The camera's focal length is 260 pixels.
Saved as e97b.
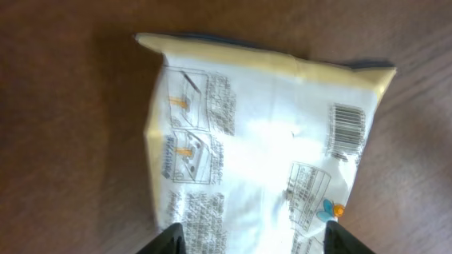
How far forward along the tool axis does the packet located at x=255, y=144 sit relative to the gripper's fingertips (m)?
0.044 m forward.
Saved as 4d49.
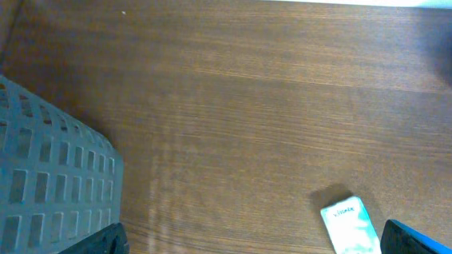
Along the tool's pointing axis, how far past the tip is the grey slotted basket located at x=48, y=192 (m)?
Roughly 0.125 m.
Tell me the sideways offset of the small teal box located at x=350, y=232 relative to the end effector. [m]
About 0.121 m right.
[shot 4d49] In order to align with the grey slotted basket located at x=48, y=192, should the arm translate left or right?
The answer is left.
